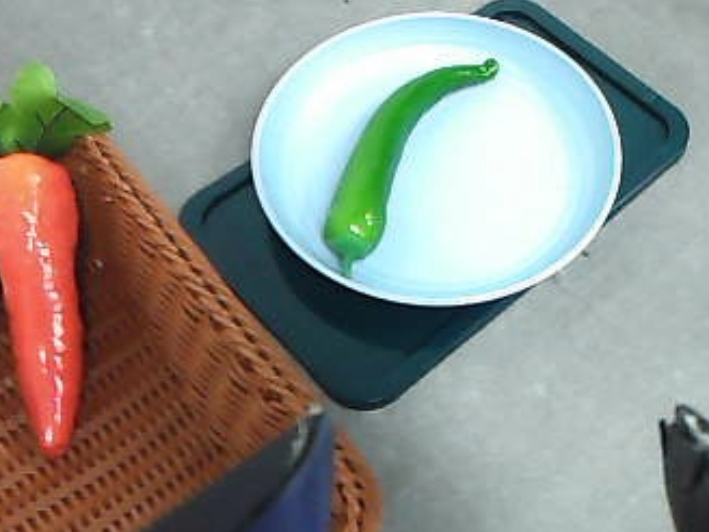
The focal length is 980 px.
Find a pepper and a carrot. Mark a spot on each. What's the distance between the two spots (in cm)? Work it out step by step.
Pepper: pixel (353, 230), depth ≈ 49.8 cm
Carrot: pixel (27, 197), depth ≈ 45.1 cm
Difference across the image ≈ 14.2 cm
Depth difference = 49.8 - 45.1 = 4.7 cm
Total distance = √(difference across the image² + depth difference²) = √(14.2² + 4.7²) = 15.0 cm
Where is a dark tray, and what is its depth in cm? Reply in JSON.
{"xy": [368, 349], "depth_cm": 49.2}
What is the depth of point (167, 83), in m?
0.587
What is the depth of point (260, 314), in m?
0.499
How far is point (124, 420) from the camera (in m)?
0.455
